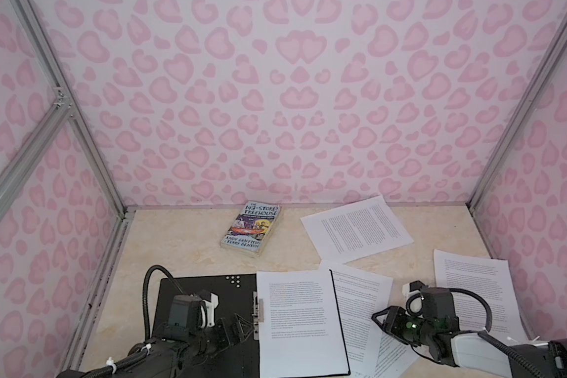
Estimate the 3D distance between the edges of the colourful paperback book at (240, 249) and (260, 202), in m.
0.186
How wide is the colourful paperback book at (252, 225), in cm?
14.0
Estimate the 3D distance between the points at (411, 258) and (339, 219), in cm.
25.5
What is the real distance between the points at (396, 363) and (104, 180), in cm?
99.8
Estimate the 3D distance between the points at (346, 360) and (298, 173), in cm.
58.5
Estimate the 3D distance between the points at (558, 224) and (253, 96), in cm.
83.8
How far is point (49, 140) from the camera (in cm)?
84.9
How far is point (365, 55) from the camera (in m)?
0.909
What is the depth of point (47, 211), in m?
0.912
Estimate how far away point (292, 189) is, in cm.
122.6
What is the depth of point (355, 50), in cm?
89.9
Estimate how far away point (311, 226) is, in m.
1.185
